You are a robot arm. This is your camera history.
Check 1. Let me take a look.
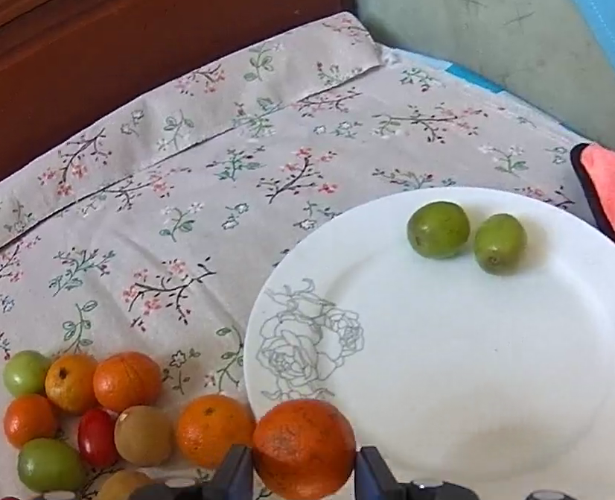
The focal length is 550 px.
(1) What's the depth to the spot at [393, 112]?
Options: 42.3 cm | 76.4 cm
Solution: 42.3 cm
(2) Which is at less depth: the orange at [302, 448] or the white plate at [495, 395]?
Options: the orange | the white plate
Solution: the orange
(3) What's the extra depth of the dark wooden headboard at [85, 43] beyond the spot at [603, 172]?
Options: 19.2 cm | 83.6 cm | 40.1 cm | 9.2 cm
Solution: 9.2 cm
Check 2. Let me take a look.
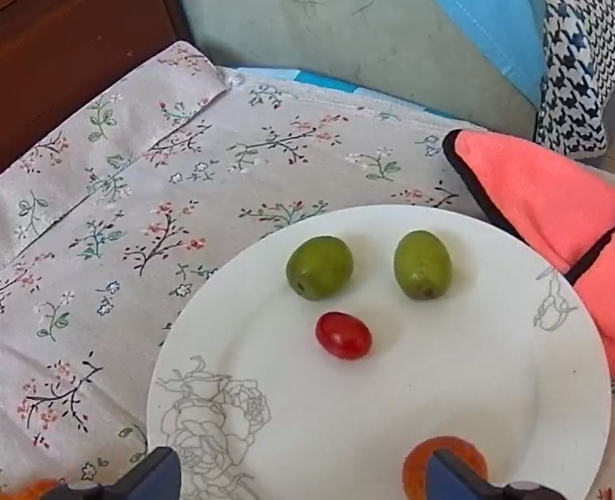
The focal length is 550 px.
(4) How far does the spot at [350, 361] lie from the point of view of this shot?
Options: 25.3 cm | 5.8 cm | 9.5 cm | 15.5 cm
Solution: 25.3 cm
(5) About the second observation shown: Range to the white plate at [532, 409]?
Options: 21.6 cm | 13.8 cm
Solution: 21.6 cm
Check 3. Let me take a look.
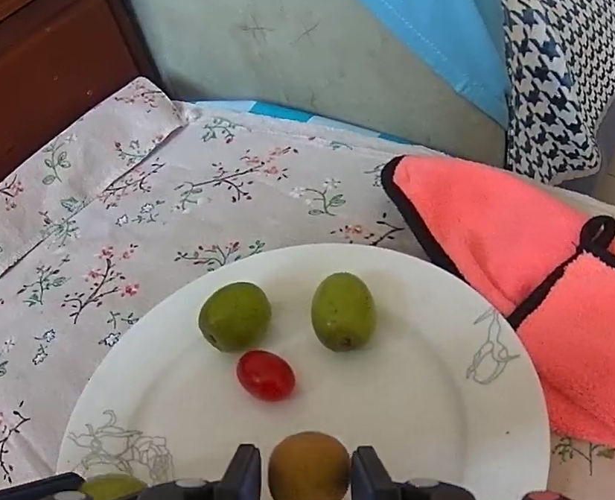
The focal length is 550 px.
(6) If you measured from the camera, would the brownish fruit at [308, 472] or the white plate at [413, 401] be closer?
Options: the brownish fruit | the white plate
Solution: the brownish fruit
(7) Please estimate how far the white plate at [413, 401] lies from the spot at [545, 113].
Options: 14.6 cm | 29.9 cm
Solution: 29.9 cm
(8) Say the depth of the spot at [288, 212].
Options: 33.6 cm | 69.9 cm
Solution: 33.6 cm
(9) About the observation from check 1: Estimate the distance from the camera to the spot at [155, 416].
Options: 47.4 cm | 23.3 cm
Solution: 23.3 cm
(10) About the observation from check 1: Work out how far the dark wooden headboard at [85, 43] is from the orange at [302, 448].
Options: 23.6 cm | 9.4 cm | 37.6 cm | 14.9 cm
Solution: 37.6 cm
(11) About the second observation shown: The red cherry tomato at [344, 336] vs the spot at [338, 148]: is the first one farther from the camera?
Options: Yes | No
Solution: No
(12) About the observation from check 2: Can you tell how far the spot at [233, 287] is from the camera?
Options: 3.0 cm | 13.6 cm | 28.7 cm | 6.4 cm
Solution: 28.7 cm
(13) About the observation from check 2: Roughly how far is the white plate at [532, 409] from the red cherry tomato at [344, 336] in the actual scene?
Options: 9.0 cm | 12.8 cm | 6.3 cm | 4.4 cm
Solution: 9.0 cm
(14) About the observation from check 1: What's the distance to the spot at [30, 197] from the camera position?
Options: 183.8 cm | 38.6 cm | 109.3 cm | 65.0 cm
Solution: 38.6 cm
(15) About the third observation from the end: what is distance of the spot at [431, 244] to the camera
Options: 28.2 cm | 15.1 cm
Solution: 28.2 cm
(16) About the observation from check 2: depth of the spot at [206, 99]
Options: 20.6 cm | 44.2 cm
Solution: 44.2 cm
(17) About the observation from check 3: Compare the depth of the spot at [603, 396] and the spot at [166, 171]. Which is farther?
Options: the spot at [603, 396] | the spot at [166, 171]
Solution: the spot at [166, 171]
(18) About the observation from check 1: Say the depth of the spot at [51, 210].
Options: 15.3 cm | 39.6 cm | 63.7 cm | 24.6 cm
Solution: 39.6 cm
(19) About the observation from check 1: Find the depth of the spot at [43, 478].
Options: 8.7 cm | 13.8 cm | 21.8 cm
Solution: 21.8 cm
